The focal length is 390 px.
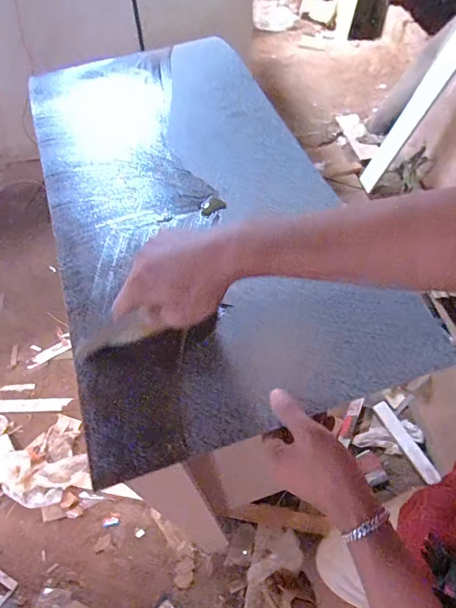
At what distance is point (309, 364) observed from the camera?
1.400ft

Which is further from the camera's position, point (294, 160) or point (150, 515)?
point (150, 515)

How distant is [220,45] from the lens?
917 mm

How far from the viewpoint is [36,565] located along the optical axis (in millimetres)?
1173

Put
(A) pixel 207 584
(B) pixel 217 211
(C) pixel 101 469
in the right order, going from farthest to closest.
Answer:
(A) pixel 207 584 > (B) pixel 217 211 > (C) pixel 101 469

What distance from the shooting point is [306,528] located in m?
1.18

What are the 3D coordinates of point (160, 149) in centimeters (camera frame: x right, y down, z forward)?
(-11.6, -25.9, 71.7)

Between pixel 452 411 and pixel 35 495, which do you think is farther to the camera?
pixel 452 411

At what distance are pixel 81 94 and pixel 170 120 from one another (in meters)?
0.23

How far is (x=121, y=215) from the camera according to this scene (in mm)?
620

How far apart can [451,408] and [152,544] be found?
3.985 ft

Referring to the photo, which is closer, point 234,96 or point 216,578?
point 234,96

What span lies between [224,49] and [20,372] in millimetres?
1474

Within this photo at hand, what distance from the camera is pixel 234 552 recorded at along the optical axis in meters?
1.17

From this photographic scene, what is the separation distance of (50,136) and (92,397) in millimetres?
547

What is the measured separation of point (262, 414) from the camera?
38.6cm

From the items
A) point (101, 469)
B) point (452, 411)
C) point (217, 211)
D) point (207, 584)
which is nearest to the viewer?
point (101, 469)

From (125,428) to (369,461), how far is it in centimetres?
125.2

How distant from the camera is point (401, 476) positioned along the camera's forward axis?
132.1 centimetres

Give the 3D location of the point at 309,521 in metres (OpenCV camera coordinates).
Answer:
(0.275, 0.731, 1.197)

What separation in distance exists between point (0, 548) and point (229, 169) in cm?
140.5

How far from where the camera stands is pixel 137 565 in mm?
1173

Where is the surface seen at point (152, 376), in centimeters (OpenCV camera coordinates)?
(-8.4, 8.3, 42.8)
